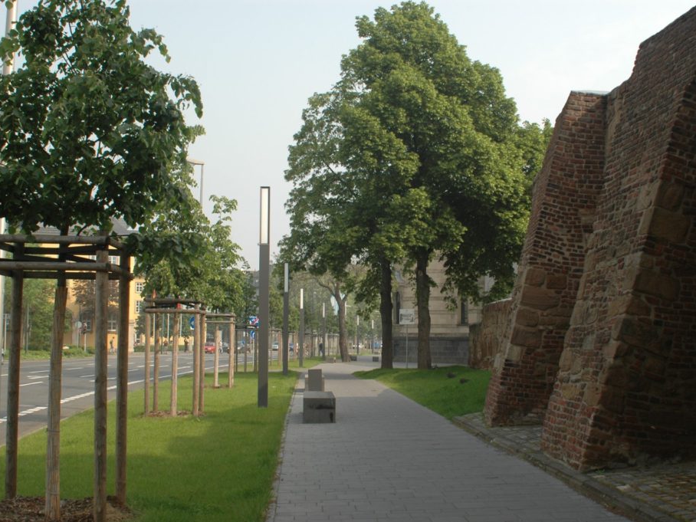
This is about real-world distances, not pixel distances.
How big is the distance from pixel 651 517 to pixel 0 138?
608 cm

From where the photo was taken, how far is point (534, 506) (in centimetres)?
823

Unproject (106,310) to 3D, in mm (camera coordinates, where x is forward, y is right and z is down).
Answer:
(7295, -1936, 394)

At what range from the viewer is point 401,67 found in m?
34.5

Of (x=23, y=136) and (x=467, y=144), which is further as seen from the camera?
(x=467, y=144)

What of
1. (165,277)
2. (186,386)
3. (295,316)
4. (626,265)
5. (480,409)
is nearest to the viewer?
(626,265)

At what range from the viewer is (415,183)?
113 ft

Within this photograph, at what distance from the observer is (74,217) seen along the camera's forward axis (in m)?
7.61

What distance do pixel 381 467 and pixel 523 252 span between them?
229 inches

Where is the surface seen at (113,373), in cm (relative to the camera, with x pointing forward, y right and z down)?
(3888, -1002, 482)

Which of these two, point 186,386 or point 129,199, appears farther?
point 186,386

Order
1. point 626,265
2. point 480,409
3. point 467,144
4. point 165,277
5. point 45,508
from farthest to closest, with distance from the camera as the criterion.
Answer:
1. point 467,144
2. point 165,277
3. point 480,409
4. point 626,265
5. point 45,508

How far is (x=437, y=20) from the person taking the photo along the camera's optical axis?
36664 millimetres

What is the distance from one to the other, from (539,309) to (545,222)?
143 centimetres

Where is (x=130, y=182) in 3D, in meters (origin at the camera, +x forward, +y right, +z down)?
(7.54, -1.80, -0.65)

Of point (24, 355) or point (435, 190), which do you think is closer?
point (435, 190)

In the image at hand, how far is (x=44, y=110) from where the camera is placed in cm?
743

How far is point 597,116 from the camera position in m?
14.6

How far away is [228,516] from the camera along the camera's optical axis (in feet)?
24.9

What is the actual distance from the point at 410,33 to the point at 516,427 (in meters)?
24.0

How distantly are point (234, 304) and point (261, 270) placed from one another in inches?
429

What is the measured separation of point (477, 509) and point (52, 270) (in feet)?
13.9

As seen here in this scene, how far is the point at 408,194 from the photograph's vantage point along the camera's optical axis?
1286 inches
